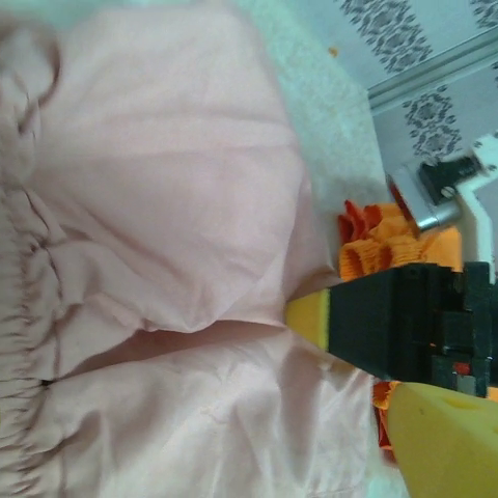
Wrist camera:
(1) To center the gripper on the pink cloth at [120, 239], go left or right?
Solution: left
(2) How much more must the gripper move forward for its fingers to be level with the pink cloth at [120, 239], in centimetres?
Solution: 11.6 centimeters
